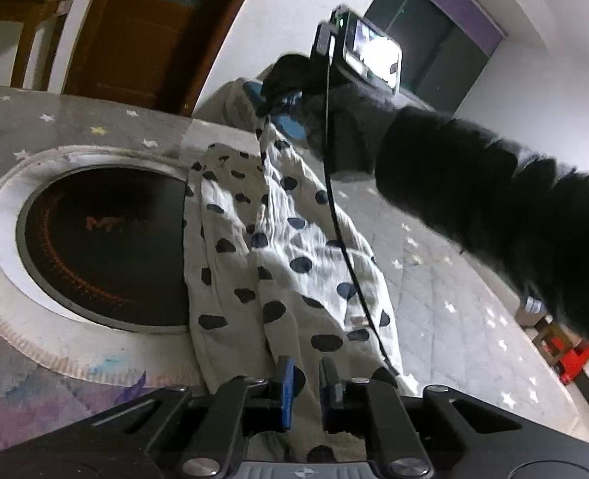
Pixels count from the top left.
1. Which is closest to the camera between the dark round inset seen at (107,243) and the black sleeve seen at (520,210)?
The black sleeve is closer to the camera.
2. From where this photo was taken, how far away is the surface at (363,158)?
11.9 in.
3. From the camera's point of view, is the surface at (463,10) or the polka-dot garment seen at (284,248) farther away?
The surface at (463,10) is the farther one.
